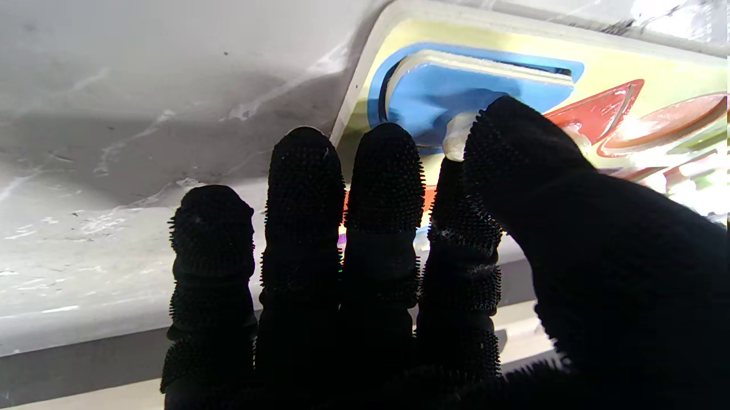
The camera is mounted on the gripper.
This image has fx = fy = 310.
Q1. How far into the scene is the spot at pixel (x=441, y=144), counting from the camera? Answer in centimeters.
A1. 10.3

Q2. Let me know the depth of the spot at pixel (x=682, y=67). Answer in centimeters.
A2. 9.1

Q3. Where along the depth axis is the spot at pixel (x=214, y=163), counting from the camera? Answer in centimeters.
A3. 9.0

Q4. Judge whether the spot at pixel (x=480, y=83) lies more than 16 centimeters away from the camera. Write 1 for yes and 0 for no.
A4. 0

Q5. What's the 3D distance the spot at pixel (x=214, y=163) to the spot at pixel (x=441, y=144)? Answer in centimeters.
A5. 7.1

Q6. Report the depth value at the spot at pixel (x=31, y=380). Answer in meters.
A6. 0.345

